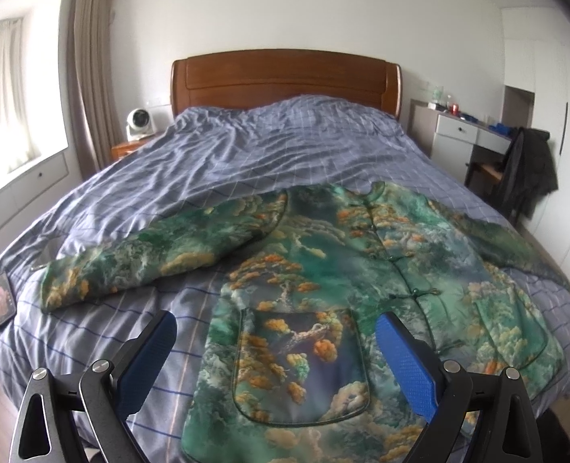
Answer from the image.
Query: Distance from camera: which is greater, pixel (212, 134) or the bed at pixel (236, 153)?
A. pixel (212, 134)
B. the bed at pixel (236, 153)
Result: A
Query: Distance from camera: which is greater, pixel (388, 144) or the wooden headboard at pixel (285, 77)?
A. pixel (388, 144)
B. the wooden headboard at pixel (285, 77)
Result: B
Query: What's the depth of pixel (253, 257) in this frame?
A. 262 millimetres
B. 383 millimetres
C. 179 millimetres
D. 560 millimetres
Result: B
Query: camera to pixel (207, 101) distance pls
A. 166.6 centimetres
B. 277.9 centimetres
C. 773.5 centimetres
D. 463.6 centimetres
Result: A
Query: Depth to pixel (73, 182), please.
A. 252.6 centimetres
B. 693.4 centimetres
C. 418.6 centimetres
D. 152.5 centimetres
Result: D
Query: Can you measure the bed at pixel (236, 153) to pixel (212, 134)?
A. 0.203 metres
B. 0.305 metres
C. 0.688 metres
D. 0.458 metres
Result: D
